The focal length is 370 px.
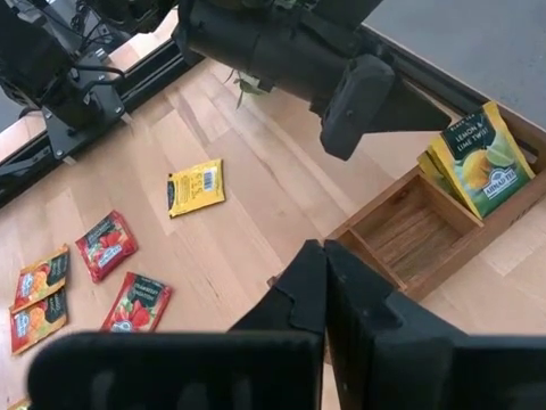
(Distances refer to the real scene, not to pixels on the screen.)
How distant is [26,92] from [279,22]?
39.8cm

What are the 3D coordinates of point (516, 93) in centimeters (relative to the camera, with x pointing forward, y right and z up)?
(126.0, 86.3, 39.2)

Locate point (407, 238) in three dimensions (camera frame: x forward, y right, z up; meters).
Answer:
(0.330, 0.122, -0.030)

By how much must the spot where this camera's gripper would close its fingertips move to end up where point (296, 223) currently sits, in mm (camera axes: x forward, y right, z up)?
(277, 10, -2)

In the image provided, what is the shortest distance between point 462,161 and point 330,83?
0.129 meters

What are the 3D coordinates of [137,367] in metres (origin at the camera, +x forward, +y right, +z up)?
(0.035, -0.013, -0.015)

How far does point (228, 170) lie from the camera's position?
1.490 ft

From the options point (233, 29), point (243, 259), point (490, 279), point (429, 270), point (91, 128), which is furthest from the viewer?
point (91, 128)

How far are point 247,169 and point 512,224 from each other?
280 mm

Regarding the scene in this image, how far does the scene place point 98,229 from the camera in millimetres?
478

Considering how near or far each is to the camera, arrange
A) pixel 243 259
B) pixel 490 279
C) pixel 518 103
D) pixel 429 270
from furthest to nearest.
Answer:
pixel 518 103
pixel 243 259
pixel 490 279
pixel 429 270

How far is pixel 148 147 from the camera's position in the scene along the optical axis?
528 millimetres

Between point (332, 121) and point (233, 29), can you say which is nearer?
point (332, 121)

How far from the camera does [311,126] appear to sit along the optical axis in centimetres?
44.1

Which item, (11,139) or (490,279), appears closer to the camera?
(490,279)

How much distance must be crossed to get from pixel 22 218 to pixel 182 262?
12.01 inches

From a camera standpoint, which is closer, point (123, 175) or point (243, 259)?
point (243, 259)

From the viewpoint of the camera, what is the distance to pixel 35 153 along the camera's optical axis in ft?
1.966

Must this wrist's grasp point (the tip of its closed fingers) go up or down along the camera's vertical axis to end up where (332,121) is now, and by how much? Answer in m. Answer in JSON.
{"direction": "up", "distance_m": 0.066}

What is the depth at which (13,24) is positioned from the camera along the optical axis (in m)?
0.430

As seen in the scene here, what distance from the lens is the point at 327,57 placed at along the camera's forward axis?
0.247m

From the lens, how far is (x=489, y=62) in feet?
4.485

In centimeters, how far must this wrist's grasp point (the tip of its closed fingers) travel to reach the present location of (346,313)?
3.3

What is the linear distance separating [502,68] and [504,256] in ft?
4.402

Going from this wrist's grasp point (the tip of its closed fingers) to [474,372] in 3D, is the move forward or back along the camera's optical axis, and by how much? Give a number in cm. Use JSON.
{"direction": "back", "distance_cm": 7.3}

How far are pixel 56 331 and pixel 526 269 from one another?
48.2 centimetres

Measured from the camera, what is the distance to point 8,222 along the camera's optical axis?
1.830 ft
